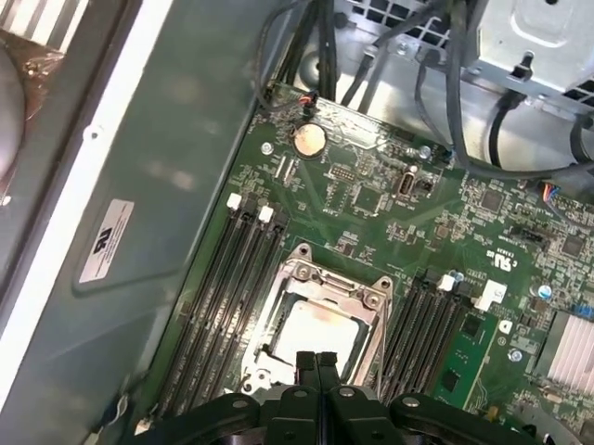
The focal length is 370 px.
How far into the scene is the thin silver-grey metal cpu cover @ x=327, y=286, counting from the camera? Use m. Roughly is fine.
It's about 0.23 m away.
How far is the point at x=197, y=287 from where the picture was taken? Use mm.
Maybe 236 mm.
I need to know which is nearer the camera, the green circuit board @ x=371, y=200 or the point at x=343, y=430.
The point at x=343, y=430, I think.
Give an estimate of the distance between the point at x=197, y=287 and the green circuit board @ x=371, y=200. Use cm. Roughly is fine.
Best guess: 12 cm.
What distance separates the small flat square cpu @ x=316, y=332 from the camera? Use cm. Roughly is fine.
I'd estimate 22 cm.
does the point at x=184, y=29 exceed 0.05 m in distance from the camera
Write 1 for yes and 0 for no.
1
